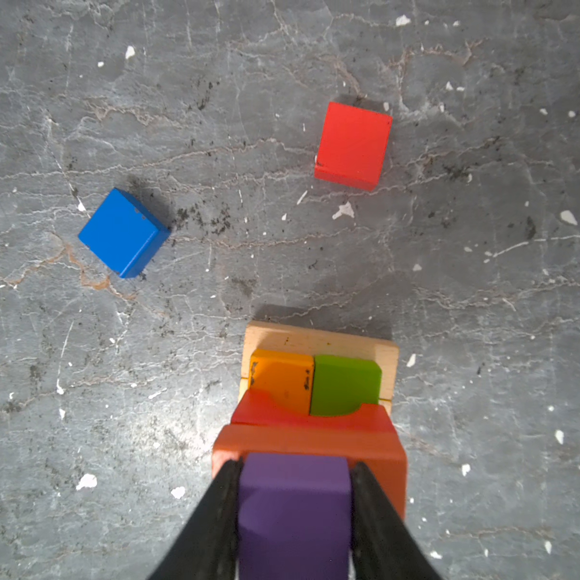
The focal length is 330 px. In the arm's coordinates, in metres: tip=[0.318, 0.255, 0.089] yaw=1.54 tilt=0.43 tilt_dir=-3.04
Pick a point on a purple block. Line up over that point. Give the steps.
Purple block: at (294, 490)
Where the gripper would land: (291, 476)
Offset right in the image ≈ 0.001 m
Offset up in the image ≈ 0.003 m
Image right, in the arm's axes = (cos(yaw), sin(yaw)) = (cos(1.54), sin(1.54)) = (0.031, 1.000)
Image up, in the arm's axes = (-sin(yaw), cos(yaw)) = (-1.000, 0.031)
Move = offset right × image right + offset up × image up = 0.001 × (0.031, 1.000) + 0.003 × (-1.000, 0.031) = (-0.003, 0.001) m
Goal = tip + move = (0.318, 0.255) + (-0.003, 0.001) = (0.315, 0.256) m
Length of the move = √((-0.003)² + 0.001²) = 0.003 m
Lined up before moving (within 0.02 m)? 0.003 < 0.02, so yes
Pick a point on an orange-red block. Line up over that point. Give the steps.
Orange-red block: at (371, 448)
Where the gripper would land: (291, 476)
Offset right in the image ≈ 0.024 m
Offset up in the image ≈ 0.004 m
Image right, in the arm's axes = (cos(yaw), sin(yaw)) = (cos(1.54), sin(1.54)) = (0.031, 1.000)
Image up, in the arm's axes = (-sin(yaw), cos(yaw)) = (-1.000, 0.031)
Move = offset right × image right + offset up × image up = 0.024 × (0.031, 1.000) + 0.004 × (-1.000, 0.031) = (-0.003, 0.024) m
Goal = tip + move = (0.318, 0.255) + (-0.003, 0.024) = (0.315, 0.279) m
Length of the move = √((-0.003)² + 0.024²) = 0.024 m
Lined up before moving (within 0.02 m)? 0.024 ≥ 0.02, so no
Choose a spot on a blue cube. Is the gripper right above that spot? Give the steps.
Blue cube: at (123, 234)
Where the gripper would land: (291, 476)
Offset right in the image ≈ -0.084 m
Offset up in the image ≈ 0.073 m
Image right, in the arm's axes = (cos(yaw), sin(yaw)) = (cos(1.54), sin(1.54)) = (0.031, 1.000)
Image up, in the arm's axes = (-sin(yaw), cos(yaw)) = (-1.000, 0.031)
Move = offset right × image right + offset up × image up = -0.084 × (0.031, 1.000) + 0.073 × (-1.000, 0.031) = (-0.076, -0.082) m
Goal = tip + move = (0.318, 0.255) + (-0.076, -0.082) = (0.242, 0.173) m
Length of the move = √((-0.076)² + (-0.082)²) = 0.112 m
Lined up (within 0.02 m)? 0.112 ≥ 0.02, so no
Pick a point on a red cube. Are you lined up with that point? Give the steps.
Red cube: at (355, 131)
Where the gripper would land: (291, 476)
Offset right in the image ≈ 0.025 m
Offset up in the image ≈ 0.116 m
Image right, in the arm's axes = (cos(yaw), sin(yaw)) = (cos(1.54), sin(1.54)) = (0.031, 1.000)
Image up, in the arm's axes = (-sin(yaw), cos(yaw)) = (-1.000, 0.031)
Move = offset right × image right + offset up × image up = 0.025 × (0.031, 1.000) + 0.116 × (-1.000, 0.031) = (-0.115, 0.029) m
Goal = tip + move = (0.318, 0.255) + (-0.115, 0.029) = (0.203, 0.284) m
Length of the move = √((-0.115)² + 0.029²) = 0.119 m
Lined up (within 0.02 m)? 0.119 ≥ 0.02, so no
